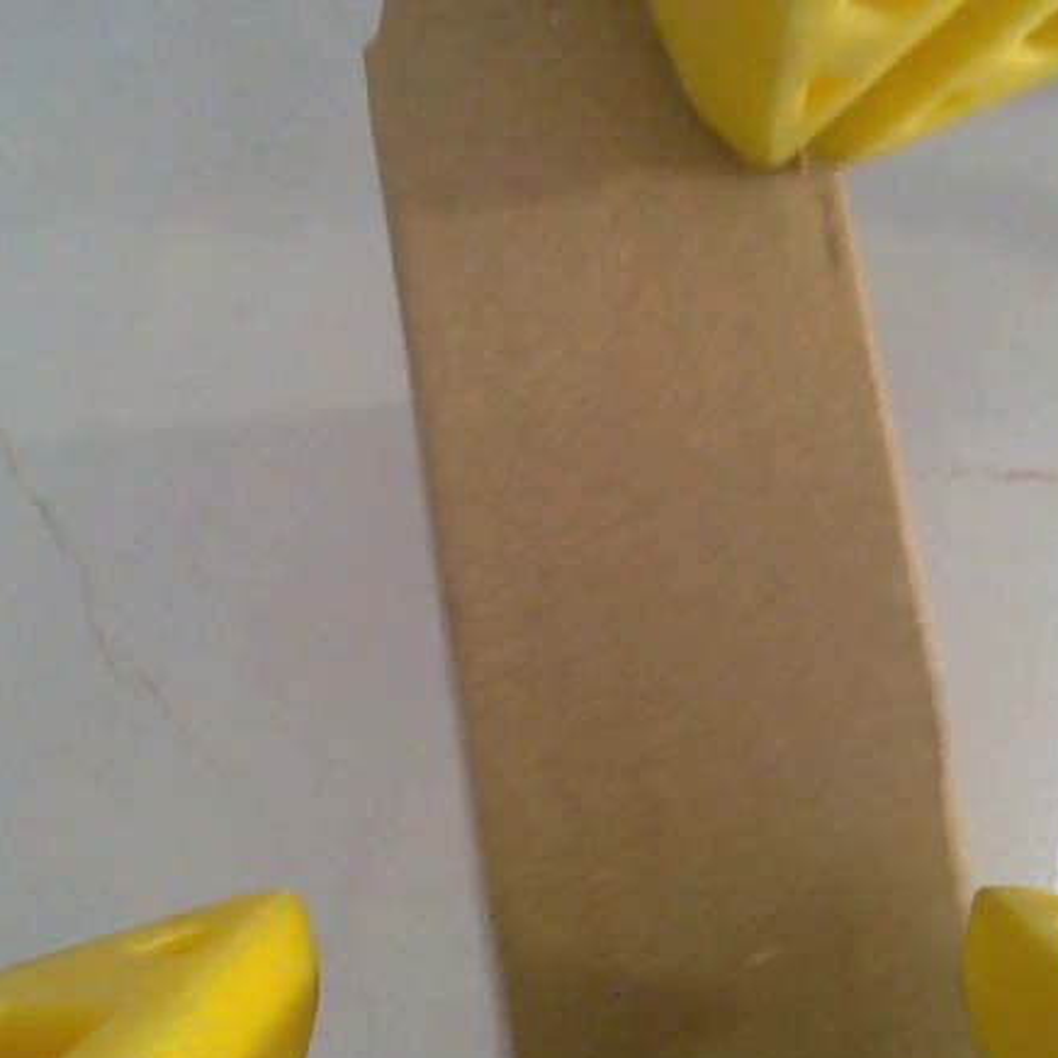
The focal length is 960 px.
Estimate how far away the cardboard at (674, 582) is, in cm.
10.4
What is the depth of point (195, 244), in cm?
29.1
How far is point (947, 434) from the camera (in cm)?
26.5
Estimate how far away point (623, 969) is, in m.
0.100
